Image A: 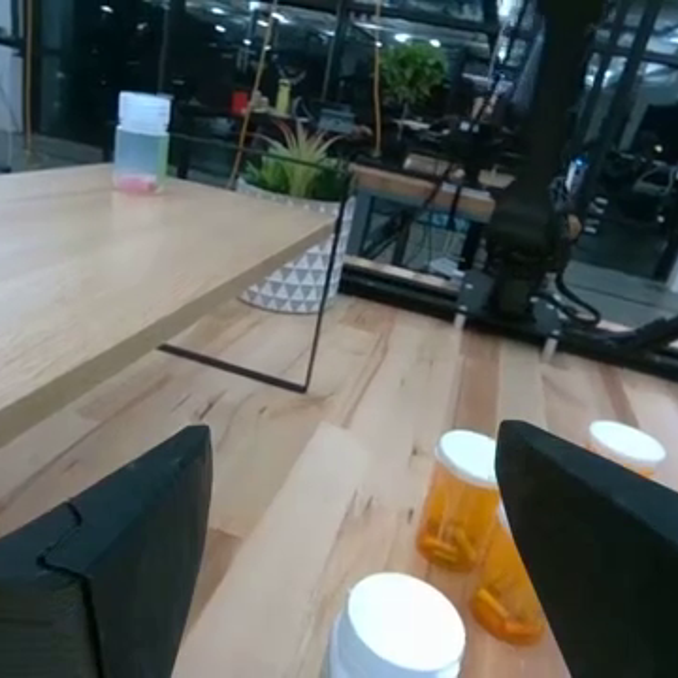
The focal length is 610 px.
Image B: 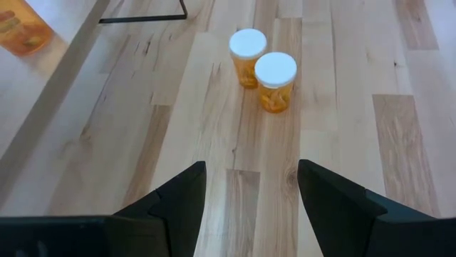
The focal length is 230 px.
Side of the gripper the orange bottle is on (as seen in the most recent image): left
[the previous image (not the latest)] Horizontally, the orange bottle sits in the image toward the right.
